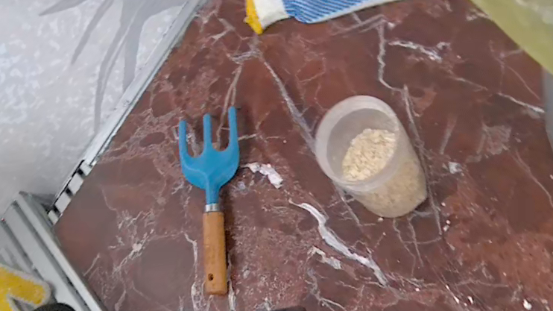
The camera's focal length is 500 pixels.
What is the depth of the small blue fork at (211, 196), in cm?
51.1
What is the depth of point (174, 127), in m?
0.606
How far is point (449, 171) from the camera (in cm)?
45.5
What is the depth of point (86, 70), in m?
0.670
